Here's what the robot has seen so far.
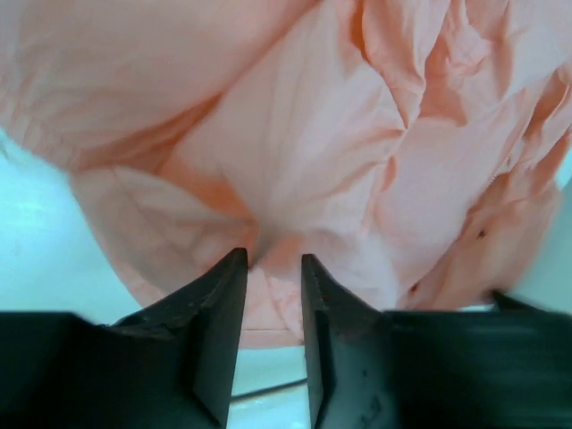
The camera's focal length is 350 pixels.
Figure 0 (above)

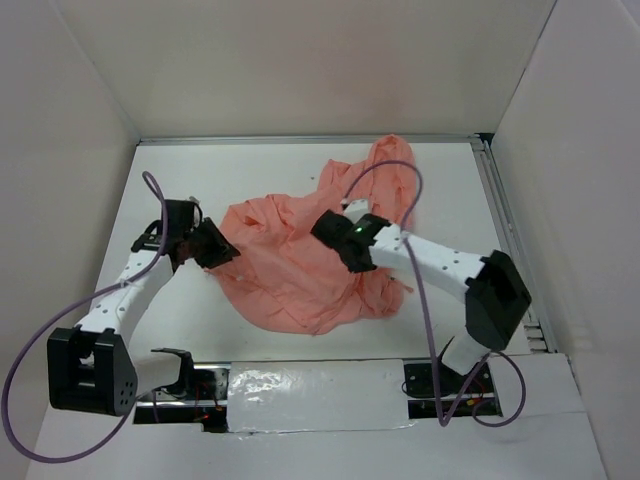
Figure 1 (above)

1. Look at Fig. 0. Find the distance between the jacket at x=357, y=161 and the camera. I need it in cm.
Its depth is about 22.8 centimeters.
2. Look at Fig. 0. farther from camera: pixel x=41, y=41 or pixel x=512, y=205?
The farther one is pixel x=512, y=205.
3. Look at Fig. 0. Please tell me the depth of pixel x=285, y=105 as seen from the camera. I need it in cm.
Its depth is about 18.9 centimeters.
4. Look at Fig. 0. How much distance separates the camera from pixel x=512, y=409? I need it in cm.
Roughly 2.9 centimeters from the viewpoint.
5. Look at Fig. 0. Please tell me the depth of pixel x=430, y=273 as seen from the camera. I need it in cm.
Estimated at 39.0 centimeters.
